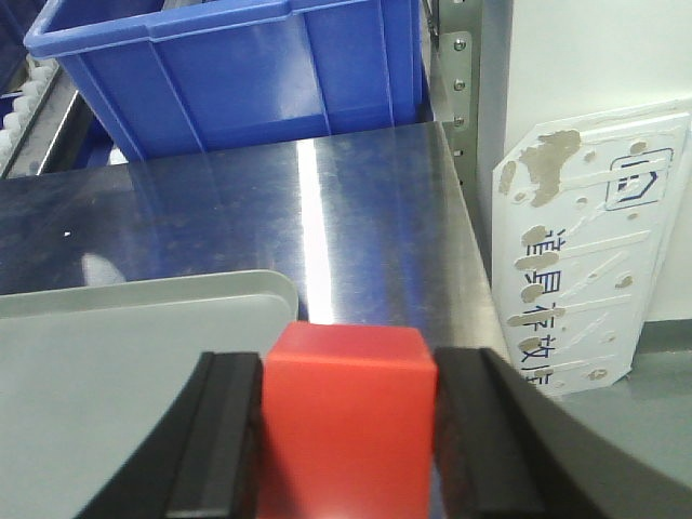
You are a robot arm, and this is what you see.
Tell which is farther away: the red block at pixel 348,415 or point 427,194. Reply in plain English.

Point 427,194 lies farther out.

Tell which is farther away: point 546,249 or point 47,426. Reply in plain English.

Point 546,249 lies farther out.

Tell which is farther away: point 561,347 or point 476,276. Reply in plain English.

Point 561,347 lies farther out.

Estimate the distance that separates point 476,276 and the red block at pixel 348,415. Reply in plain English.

roughly 0.287 metres

